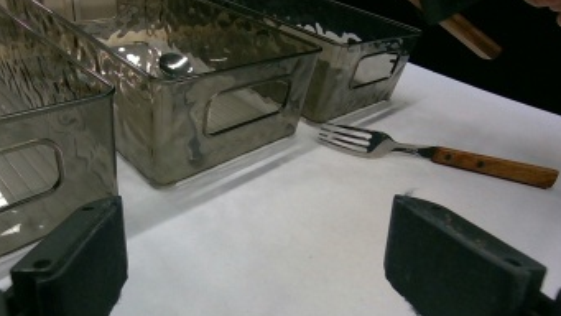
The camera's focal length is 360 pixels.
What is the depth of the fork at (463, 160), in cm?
30.5
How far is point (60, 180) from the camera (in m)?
0.179
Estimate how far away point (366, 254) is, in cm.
21.9
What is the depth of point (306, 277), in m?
0.199
